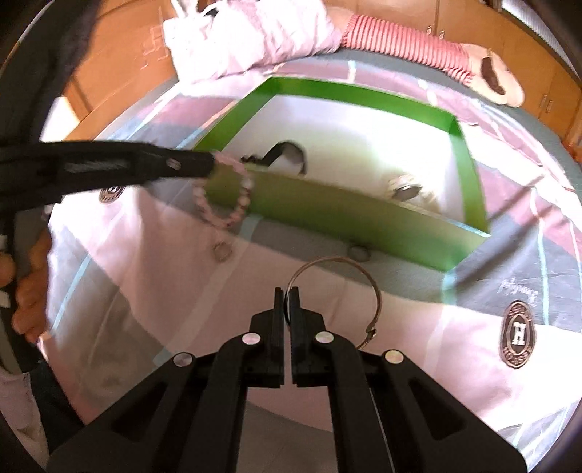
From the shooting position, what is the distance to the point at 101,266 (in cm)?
21.6

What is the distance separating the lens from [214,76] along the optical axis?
1.533 ft

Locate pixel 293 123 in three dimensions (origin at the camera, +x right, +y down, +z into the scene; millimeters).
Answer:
(10, -178, 317)

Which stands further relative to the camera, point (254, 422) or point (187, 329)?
point (187, 329)

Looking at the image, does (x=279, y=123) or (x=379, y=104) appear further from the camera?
(x=279, y=123)

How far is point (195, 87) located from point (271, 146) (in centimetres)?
38.7

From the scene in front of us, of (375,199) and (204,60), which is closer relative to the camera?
(375,199)

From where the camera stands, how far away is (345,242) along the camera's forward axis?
20.8 cm

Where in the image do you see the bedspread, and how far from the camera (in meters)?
(153, 284), 0.201 meters

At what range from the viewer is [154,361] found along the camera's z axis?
0.161m

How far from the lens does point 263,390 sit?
14.8cm

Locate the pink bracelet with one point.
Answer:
(226, 198)

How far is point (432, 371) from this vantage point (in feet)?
0.451

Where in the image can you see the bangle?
(367, 279)

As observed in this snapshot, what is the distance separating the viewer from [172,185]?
0.893ft

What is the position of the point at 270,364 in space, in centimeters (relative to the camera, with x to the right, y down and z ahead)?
(-0.6, 4.4, 6.9)

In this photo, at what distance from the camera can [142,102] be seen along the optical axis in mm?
469

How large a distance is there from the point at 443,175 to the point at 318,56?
1.903ft

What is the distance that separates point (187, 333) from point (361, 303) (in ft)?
0.513

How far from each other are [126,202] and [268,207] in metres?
0.231
